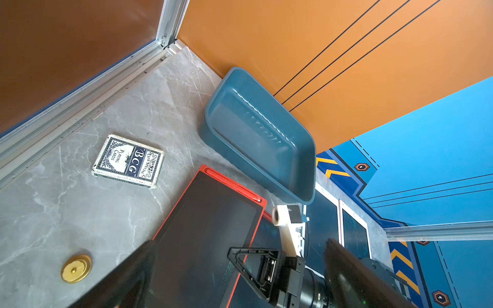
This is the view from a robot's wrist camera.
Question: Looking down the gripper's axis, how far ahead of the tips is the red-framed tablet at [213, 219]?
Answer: 0.161 m

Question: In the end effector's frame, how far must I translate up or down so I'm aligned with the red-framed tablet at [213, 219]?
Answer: down 0.153 m

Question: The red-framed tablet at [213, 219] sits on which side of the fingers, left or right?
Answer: left

